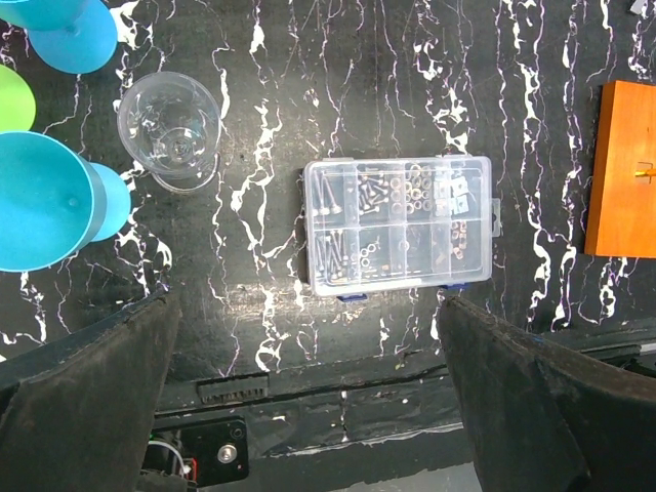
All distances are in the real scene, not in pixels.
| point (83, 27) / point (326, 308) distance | 14 inches |
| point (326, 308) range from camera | 19 inches |
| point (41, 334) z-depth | 16 inches |
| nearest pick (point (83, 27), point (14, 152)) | point (14, 152) |
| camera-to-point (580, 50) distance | 21 inches |
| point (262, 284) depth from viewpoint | 18 inches |
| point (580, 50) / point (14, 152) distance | 24 inches |
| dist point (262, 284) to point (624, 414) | 16 inches |
